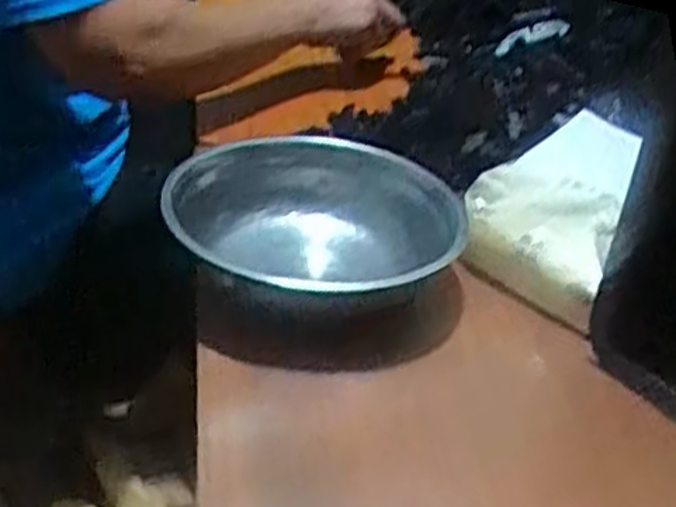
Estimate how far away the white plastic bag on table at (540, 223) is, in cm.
66.0
